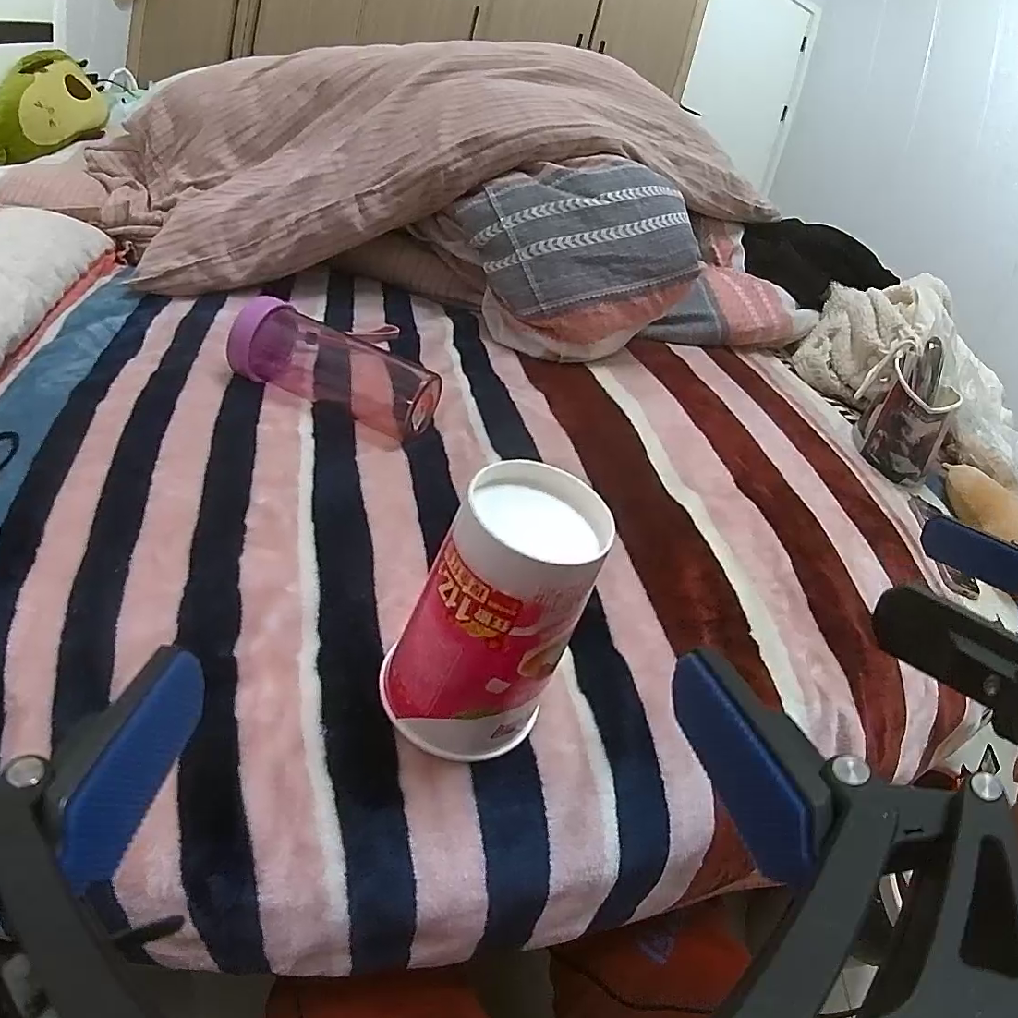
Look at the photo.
1. Toward the red-and-white paper cup in the image: is the purple bottle moved up or down?
down
2. Left or right: which way does the red-and-white paper cup travel to reach the purple bottle in this shot?
left
3. Is the red-and-white paper cup at a larger or smaller distance from the camera than the purple bottle? Say farther or closer.
closer
